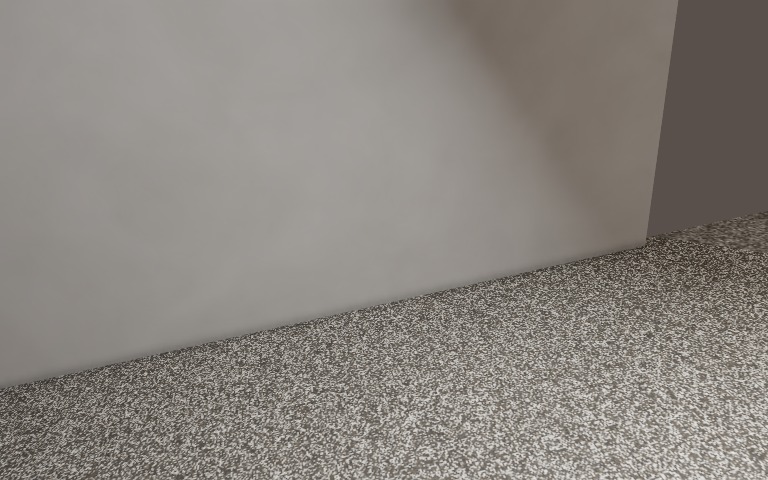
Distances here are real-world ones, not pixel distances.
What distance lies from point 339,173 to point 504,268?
2.255 feet

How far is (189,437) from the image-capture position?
1.340m

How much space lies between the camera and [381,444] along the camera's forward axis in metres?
1.251

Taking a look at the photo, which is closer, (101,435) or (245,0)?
(245,0)

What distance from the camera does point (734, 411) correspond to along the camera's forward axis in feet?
3.997

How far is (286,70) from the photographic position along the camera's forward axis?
1.380 metres

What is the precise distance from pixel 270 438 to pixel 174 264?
1.954ft

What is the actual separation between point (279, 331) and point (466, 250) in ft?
2.216

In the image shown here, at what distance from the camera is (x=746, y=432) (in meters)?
1.165

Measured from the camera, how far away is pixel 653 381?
4.357 ft

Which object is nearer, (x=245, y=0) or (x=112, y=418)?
(x=245, y=0)

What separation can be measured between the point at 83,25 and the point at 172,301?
79.1cm

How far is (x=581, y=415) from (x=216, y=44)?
1290 mm

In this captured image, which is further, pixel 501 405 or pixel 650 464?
pixel 501 405

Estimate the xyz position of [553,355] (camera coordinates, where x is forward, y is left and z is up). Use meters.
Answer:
(1.454, -0.474, -0.323)

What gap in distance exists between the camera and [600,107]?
5.335 ft

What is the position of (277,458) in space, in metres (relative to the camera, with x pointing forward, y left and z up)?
(1.249, 0.256, -0.525)

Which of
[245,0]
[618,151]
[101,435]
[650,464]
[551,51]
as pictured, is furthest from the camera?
[618,151]

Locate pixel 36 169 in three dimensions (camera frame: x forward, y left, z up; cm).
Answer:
(135.3, 90.5, 18.4)

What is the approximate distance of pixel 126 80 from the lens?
4.292 feet

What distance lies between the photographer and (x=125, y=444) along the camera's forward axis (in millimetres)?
1344

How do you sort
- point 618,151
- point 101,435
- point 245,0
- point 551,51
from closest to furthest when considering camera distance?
point 245,0
point 101,435
point 551,51
point 618,151

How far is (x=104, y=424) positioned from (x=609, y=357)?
1390 millimetres
